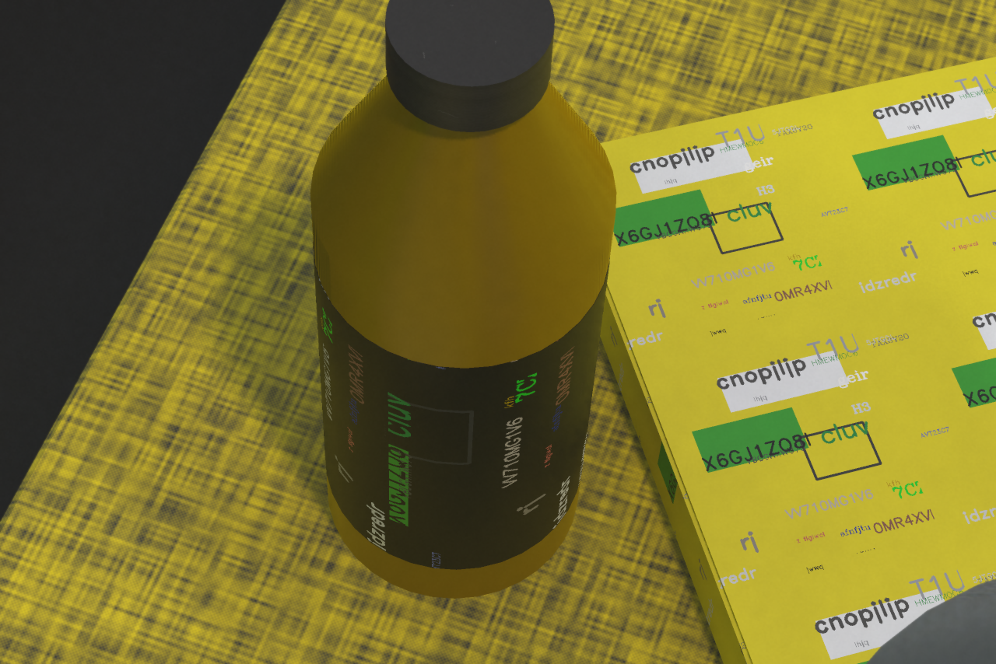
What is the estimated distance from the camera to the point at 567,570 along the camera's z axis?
21.40 inches

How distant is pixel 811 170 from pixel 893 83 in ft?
0.121

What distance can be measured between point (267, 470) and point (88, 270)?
0.987m

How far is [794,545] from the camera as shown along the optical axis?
527 millimetres

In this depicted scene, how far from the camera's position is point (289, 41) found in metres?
0.626

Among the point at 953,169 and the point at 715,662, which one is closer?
the point at 715,662

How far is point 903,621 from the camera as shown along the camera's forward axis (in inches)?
20.37

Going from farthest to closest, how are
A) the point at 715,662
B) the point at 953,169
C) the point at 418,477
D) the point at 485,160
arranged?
the point at 953,169
the point at 715,662
the point at 418,477
the point at 485,160

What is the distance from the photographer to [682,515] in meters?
0.539

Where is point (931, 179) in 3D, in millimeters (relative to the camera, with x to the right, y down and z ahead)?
(109, -38, 584)

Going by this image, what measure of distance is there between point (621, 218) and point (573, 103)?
2.21 inches

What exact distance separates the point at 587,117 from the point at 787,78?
0.184 ft

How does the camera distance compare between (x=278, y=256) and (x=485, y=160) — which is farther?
(x=278, y=256)

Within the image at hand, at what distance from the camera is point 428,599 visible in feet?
1.766

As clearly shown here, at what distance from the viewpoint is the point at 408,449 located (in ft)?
1.586

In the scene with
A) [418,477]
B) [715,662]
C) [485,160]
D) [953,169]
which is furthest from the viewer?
[953,169]

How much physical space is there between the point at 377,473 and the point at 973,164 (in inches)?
7.28

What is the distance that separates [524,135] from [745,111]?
7.12 inches

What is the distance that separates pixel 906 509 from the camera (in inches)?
20.97

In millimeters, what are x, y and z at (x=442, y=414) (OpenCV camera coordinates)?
(-11, 17, 468)

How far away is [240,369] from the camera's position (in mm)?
570

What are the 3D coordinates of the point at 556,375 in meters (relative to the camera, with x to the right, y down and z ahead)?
(0.012, 0.009, 0.469)
